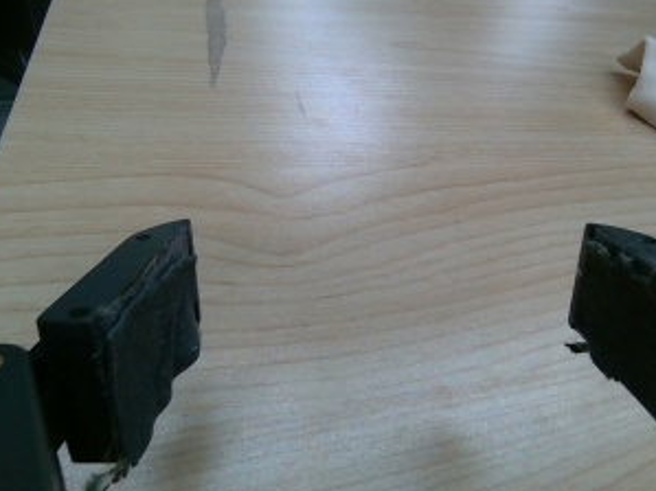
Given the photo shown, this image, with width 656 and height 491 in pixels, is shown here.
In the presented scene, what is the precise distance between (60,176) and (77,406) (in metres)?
0.11

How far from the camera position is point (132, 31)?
21.4cm

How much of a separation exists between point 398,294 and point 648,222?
0.11 meters

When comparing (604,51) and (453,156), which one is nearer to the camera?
(453,156)

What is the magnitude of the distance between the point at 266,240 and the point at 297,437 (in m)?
0.06

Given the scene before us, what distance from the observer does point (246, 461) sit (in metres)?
0.11

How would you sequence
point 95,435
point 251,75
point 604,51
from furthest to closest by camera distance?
point 604,51 > point 251,75 > point 95,435

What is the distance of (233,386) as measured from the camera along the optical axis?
0.385 ft

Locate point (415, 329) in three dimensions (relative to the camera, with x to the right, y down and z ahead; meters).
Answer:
(0.025, 0.024, 0.135)

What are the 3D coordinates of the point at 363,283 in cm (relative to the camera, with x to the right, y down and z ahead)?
(1.1, 1.1, 14.2)

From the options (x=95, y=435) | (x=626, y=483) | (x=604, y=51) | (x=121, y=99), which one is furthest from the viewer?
(x=604, y=51)

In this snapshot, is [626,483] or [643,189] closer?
[626,483]

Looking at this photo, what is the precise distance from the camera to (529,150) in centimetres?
19.8

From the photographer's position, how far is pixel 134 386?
0.237 feet

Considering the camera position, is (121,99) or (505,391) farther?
(121,99)

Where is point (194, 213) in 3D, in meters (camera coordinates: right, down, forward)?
(-0.042, -0.010, 0.151)

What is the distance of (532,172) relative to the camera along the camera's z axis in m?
0.19

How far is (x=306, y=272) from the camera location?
14.2 cm

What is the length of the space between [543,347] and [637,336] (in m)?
0.06

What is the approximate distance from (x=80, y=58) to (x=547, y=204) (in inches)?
7.68

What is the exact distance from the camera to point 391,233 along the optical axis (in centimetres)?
15.7

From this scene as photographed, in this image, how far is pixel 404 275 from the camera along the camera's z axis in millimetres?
147

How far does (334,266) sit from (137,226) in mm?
61
